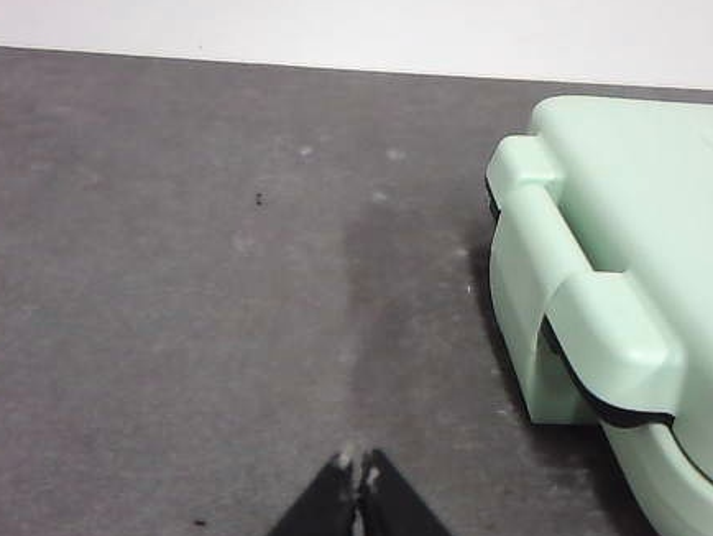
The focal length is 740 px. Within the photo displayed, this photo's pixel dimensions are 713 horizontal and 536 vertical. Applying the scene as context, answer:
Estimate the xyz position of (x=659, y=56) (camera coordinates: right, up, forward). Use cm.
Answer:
(28.6, 19.9, 71.6)

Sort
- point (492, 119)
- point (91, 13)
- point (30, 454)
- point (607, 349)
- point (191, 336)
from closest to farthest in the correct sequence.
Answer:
point (607, 349) < point (30, 454) < point (191, 336) < point (492, 119) < point (91, 13)

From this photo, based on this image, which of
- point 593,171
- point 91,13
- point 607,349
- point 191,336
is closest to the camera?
point 607,349

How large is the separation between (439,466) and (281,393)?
2.84 inches

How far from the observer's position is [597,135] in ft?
1.12

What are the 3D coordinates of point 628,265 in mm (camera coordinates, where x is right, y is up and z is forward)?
(93, 1, 257)

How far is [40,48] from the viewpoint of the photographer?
67.5 centimetres

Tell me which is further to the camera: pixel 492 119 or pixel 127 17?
pixel 127 17

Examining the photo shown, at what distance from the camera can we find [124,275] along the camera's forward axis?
1.227 ft

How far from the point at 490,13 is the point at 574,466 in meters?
0.51

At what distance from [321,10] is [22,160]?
31.0 centimetres

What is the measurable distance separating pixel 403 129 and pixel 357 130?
0.04 m

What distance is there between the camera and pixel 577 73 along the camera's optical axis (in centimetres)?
72.0

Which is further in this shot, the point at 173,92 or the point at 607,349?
the point at 173,92

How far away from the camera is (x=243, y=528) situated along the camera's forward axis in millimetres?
248

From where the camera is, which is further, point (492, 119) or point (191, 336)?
point (492, 119)

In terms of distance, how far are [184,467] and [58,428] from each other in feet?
0.17

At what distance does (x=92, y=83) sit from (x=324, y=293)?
0.35 metres

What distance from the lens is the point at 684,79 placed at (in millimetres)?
729

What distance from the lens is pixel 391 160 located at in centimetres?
52.2

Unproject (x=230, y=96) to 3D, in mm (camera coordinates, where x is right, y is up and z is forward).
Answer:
(-101, 138, 609)

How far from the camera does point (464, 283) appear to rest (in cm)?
38.9

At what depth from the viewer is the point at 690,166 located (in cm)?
31.7
